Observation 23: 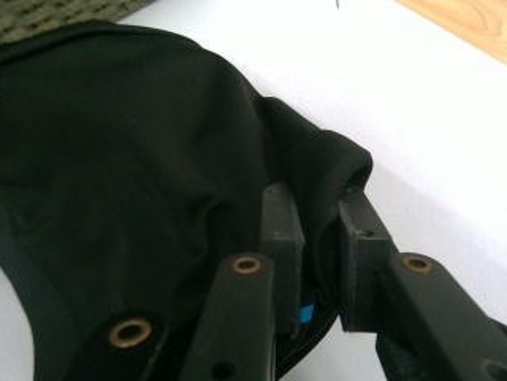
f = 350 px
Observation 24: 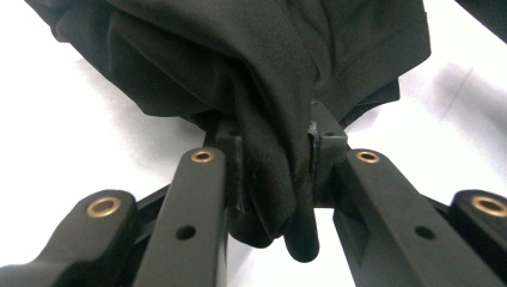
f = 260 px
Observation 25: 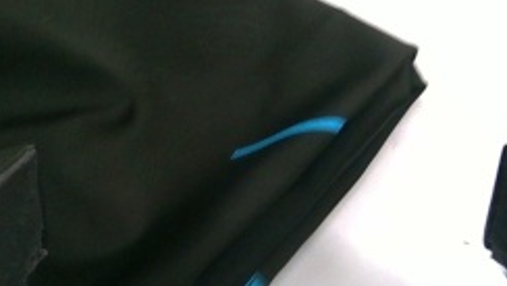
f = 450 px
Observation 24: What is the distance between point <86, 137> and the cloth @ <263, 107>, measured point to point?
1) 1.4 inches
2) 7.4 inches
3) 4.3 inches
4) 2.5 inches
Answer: 3) 4.3 inches
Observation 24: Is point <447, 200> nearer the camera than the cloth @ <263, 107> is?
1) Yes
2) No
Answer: 2) No
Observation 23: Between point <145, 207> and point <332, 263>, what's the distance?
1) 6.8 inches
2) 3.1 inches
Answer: 2) 3.1 inches
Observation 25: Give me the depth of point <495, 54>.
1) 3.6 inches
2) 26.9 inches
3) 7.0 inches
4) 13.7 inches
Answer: 3) 7.0 inches
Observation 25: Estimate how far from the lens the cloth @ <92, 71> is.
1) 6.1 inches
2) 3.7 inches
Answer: 1) 6.1 inches
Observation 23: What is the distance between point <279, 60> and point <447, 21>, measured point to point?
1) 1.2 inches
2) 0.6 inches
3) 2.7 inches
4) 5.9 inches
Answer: 4) 5.9 inches
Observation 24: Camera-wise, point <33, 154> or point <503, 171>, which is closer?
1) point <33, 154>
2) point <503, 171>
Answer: 1) point <33, 154>
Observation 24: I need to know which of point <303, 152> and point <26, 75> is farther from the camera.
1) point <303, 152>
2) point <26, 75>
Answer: 2) point <26, 75>
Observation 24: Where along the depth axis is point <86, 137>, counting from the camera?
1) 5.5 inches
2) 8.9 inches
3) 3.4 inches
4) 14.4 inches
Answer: 1) 5.5 inches
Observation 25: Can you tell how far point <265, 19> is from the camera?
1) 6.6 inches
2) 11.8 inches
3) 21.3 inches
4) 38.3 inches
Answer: 1) 6.6 inches
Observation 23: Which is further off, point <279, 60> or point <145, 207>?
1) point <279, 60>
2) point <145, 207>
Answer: 1) point <279, 60>
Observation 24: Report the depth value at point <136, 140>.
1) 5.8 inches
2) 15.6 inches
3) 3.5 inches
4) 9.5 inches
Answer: 1) 5.8 inches
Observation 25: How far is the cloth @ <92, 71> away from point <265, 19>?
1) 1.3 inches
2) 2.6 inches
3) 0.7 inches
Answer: 2) 2.6 inches
